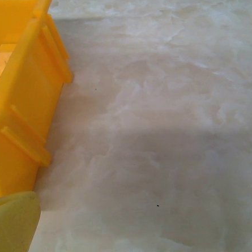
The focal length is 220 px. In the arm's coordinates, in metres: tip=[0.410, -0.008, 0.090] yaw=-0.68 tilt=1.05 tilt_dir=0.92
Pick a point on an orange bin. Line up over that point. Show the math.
Orange bin: pixel (19, 104)
Going straight down, the gripper lands at: (154, 229)
Offset right in the picture ≈ -0.084 m
Offset up in the picture ≈ 0.067 m
Picture right, in the arm's axes = (cos(yaw), sin(yaw)) = (cos(-0.68), sin(-0.68)) = (0.778, -0.629)
Picture up, in the arm's axes = (-sin(yaw), cos(yaw)) = (0.629, 0.778)
Move = offset right × picture right + offset up × picture up = -0.084 × (0.778, -0.629) + 0.067 × (0.629, 0.778) = (-0.023, 0.105) m
Goal = tip + move = (0.410, -0.008) + (-0.023, 0.105) = (0.387, 0.097) m
Distance to move = √((-0.023)² + 0.105²) = 0.107 m
Already lined up (within 0.02 m)? 0.107 ≥ 0.02, so no
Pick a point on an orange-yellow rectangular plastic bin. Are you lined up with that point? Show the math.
Orange-yellow rectangular plastic bin: pixel (23, 93)
Going straight down, the gripper lands at: (154, 229)
Offset right in the picture ≈ -0.084 m
Offset up in the picture ≈ 0.076 m
Picture right, in the arm's axes = (cos(yaw), sin(yaw)) = (cos(-0.68), sin(-0.68)) = (0.778, -0.629)
Picture up, in the arm's axes = (-sin(yaw), cos(yaw)) = (0.629, 0.778)
Move = offset right × picture right + offset up × picture up = -0.084 × (0.778, -0.629) + 0.076 × (0.629, 0.778) = (-0.018, 0.112) m
Goal = tip + move = (0.410, -0.008) + (-0.018, 0.112) = (0.392, 0.104) m
Distance to move = √((-0.018)² + 0.112²) = 0.113 m
Lined up (within 0.02 m)? 0.113 ≥ 0.02, so no
